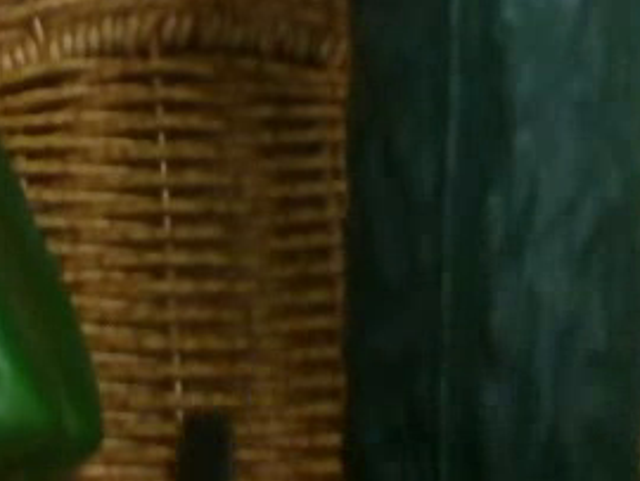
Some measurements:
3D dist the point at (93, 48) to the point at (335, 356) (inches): 2.9
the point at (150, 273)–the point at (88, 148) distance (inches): 1.0
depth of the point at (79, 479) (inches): 9.9
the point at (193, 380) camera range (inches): 10.0
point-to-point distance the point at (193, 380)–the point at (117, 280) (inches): 0.9
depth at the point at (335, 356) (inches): 9.9
